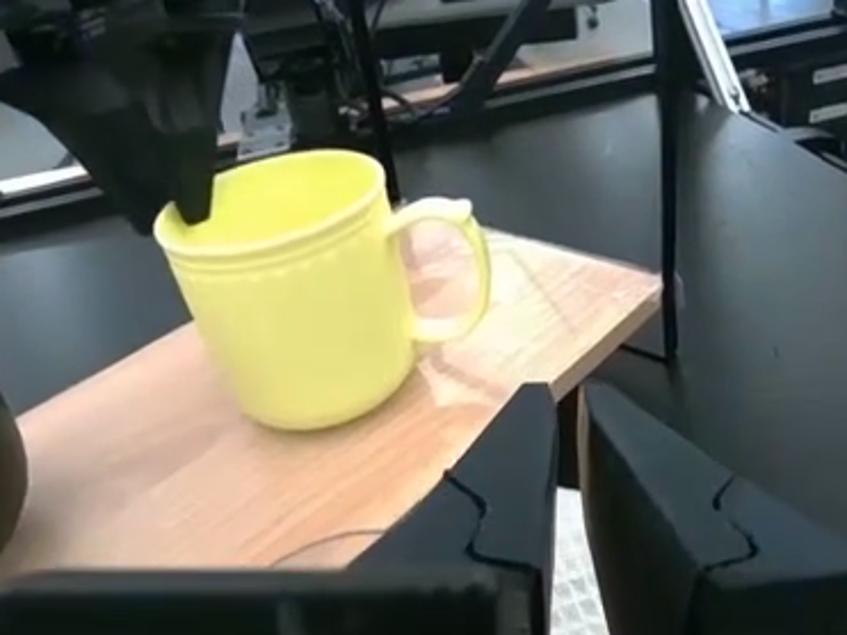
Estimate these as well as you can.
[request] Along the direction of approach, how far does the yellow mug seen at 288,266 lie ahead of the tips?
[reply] Looking down the gripper's axis, the fingertips are behind the yellow mug seen at 288,266 by 15.2 cm.
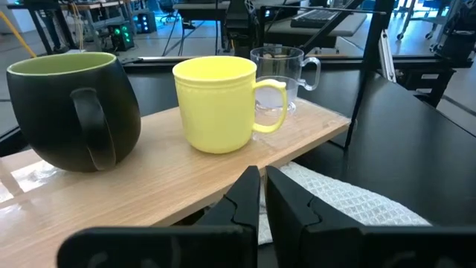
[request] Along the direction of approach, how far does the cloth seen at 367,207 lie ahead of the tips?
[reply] Looking down the gripper's axis, the fingertips are behind the cloth seen at 367,207 by 9.9 cm.
